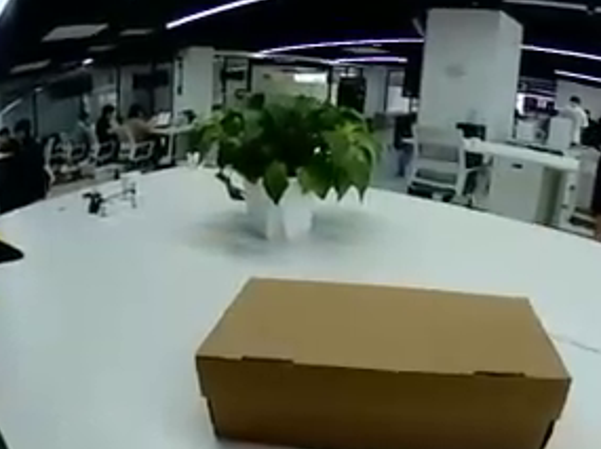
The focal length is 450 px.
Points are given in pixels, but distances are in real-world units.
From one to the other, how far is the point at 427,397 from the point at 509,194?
3148 mm

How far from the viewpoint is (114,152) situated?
576.8 centimetres

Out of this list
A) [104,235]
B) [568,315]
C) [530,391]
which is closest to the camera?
[530,391]

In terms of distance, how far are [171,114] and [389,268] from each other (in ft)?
20.48

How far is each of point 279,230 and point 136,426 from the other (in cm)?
57.7

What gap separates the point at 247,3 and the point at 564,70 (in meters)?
4.50

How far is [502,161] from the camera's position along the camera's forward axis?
3.07m

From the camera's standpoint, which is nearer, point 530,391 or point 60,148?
point 530,391

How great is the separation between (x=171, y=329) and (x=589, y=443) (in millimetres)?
507

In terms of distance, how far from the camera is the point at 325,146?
83.7 centimetres

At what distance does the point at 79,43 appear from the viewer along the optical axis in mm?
5843

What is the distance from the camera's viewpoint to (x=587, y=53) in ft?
16.65

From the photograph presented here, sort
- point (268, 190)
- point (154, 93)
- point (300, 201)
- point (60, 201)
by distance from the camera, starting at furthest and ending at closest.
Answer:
point (154, 93) → point (60, 201) → point (300, 201) → point (268, 190)

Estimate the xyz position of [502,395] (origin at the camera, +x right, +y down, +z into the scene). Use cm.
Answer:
(15.1, 12.6, 29.0)

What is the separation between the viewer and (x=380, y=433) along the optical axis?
323 millimetres

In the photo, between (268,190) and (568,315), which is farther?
(268,190)

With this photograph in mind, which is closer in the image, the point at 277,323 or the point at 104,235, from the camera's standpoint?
the point at 277,323

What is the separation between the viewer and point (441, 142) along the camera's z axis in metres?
3.40

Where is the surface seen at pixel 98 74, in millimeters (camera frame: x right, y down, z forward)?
(-3163, -2419, 6104)

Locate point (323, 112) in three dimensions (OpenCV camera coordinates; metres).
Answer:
(0.038, -0.219, 0.854)

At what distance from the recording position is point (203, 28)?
6.53 m

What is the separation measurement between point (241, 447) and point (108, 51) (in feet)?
23.48

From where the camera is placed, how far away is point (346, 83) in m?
6.10
